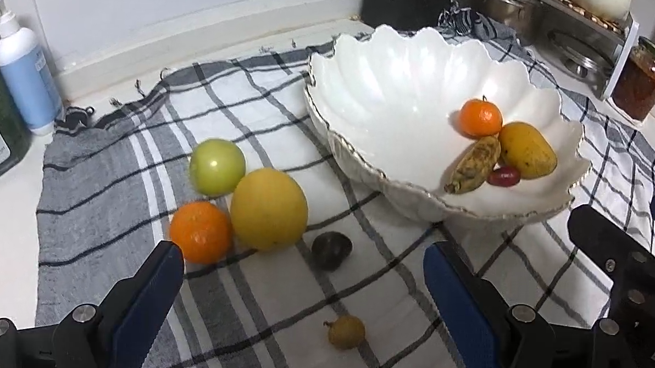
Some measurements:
Is the x-value of the spotted banana larger than that of the small brown fruit at pixel x=346, y=332 in the image?
(A) no
(B) yes

B

In a Ken Burns effect going from the dark plum to the tangerine at pixel x=481, y=116, does the view drift right or left?
(A) left
(B) right

B

If this picture were rotated 180 degrees, would the mango end up to the left or right of the pump bottle at pixel x=27, y=77?
(A) right
(B) left

B

Scanning the photo bottom row first and moving up, which gets encountered earlier, the small brown fruit at pixel x=346, y=332 or the small red fruit at pixel x=505, y=176?
(A) the small red fruit
(B) the small brown fruit

B

From the camera's view, which of the two is not the rightmost: the dark plum or the tangerine at pixel x=481, y=116?
(A) the dark plum
(B) the tangerine

A

If the robot kept only the right half of the image, would the mango still be visible?
(A) yes
(B) no

A

